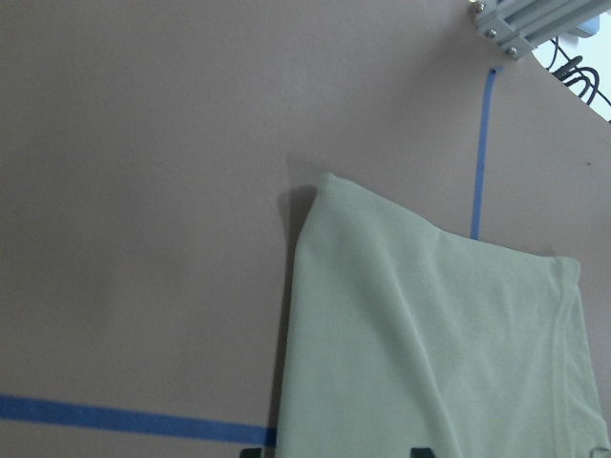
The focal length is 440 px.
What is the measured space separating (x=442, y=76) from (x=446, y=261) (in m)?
0.161

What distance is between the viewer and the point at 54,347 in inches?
7.86

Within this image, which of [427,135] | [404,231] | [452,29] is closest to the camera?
[404,231]

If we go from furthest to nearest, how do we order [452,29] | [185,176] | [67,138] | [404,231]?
[452,29], [404,231], [185,176], [67,138]

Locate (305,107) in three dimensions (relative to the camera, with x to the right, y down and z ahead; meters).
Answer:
(0.000, -0.083, 0.298)

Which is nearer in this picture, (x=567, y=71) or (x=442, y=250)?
(x=442, y=250)

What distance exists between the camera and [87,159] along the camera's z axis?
0.219 m

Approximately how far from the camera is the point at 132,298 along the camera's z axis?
22.0 centimetres

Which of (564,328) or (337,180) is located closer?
(337,180)

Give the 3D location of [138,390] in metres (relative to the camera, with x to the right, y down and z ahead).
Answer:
(-0.081, 0.077, 0.215)

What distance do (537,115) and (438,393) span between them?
0.310m

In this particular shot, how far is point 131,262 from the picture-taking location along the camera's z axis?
223mm

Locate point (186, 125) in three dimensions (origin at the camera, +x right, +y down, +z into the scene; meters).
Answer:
(-0.067, -0.060, 0.250)

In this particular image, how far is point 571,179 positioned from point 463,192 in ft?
0.612

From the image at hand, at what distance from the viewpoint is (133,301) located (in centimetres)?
22.0

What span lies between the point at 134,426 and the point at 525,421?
0.315 m

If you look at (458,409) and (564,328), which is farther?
(564,328)

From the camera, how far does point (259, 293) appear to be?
258 mm

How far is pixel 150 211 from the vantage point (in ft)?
0.760

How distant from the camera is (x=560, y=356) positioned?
0.414 m

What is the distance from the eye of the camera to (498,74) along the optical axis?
0.431 metres

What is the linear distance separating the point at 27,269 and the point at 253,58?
0.580 ft

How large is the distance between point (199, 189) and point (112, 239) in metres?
0.053
